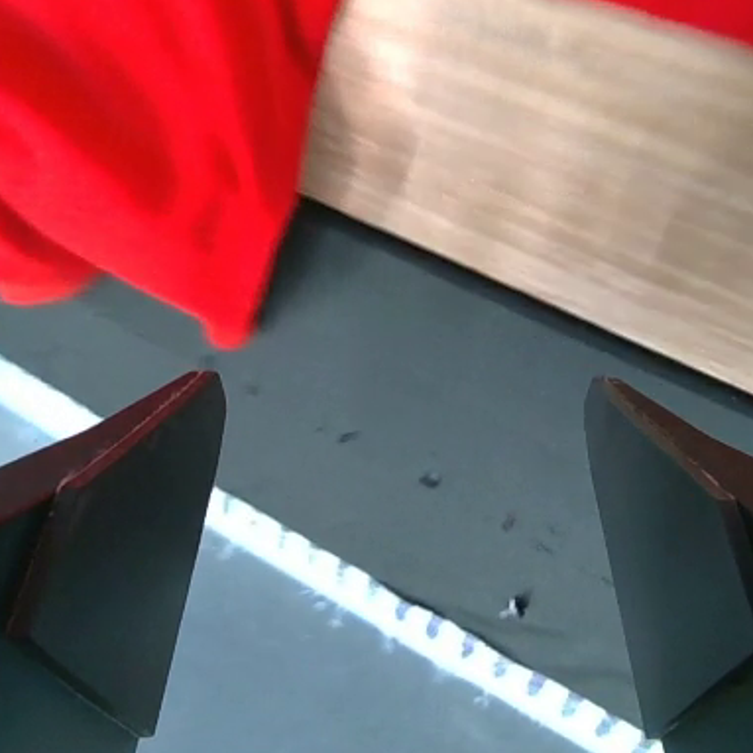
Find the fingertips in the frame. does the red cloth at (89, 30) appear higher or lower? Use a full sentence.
The red cloth at (89, 30) is higher in the frame.

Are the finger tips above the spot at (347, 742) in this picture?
Yes.

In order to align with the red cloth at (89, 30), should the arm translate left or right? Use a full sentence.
To grasp the red cloth, the jaws have to slide left.

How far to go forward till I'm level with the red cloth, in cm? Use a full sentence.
To be level with the red cloth, the gripper must still advance 8.6 cm.

